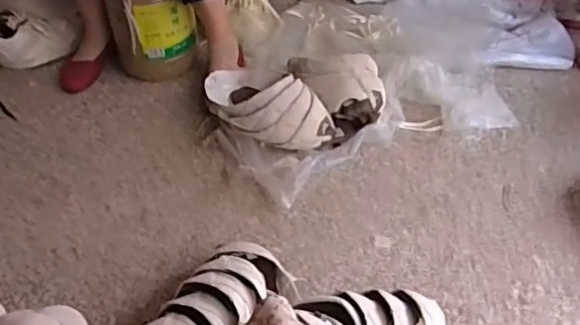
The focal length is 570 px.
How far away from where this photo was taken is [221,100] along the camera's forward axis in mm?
1253

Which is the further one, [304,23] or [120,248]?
[304,23]

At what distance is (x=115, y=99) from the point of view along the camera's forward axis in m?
1.338

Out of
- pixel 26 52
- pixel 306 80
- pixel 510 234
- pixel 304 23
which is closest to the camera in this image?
pixel 510 234

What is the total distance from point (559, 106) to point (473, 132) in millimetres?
262

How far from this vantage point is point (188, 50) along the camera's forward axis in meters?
1.403

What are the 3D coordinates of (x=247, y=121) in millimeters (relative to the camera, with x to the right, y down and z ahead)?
(-86, -81, 1173)

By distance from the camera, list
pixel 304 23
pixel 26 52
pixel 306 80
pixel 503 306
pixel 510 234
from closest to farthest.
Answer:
pixel 503 306 < pixel 510 234 < pixel 306 80 < pixel 26 52 < pixel 304 23

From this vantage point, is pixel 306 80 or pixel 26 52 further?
pixel 26 52

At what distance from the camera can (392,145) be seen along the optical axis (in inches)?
48.68

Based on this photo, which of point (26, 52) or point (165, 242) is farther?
point (26, 52)

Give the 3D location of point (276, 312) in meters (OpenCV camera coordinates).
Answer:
(-0.010, 0.117, 0.435)

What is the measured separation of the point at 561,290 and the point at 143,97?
0.971 m

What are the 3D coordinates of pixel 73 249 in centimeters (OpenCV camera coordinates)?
(-38.8, 15.7, 101.3)

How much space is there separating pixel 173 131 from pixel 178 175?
0.436 feet

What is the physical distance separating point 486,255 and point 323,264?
303 mm

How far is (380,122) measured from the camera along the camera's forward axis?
1265 mm

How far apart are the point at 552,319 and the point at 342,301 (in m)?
0.396

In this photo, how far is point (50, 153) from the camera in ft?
3.914

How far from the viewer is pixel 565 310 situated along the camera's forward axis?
946 mm

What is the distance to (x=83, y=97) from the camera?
133.9 centimetres

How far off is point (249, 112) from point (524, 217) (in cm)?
58.2

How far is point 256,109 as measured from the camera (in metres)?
1.152
